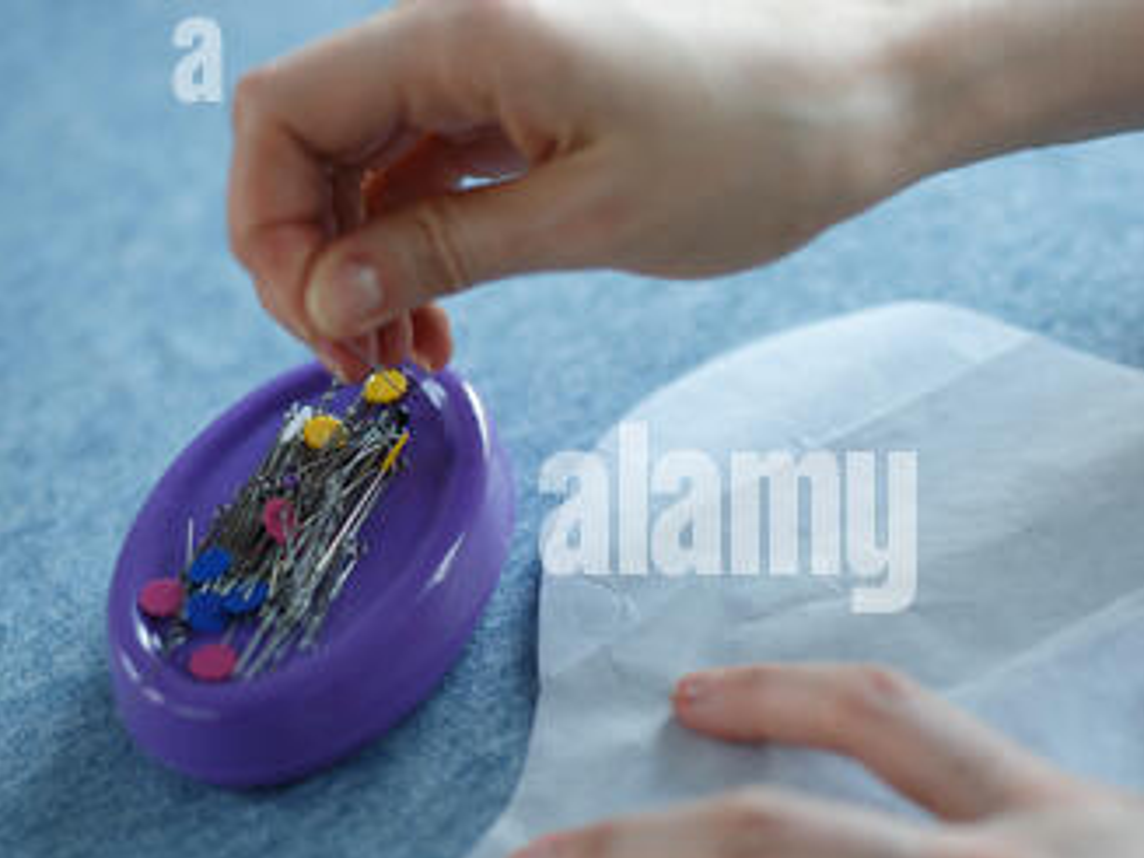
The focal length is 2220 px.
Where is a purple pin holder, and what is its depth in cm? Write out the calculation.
Position in the image: (362, 625)
Opposite edges: (145, 747), (495, 436)
Size in the image = √((495 − 145)² + (747 − 436)²) = 468 px
Actual size ≈ 9.8 cm
Depth = focal length × actual size / size in the image = 2220 × 9.8 / 468 = 46.5 cm
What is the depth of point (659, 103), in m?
0.432
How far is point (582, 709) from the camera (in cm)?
46.4
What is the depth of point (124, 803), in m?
0.463
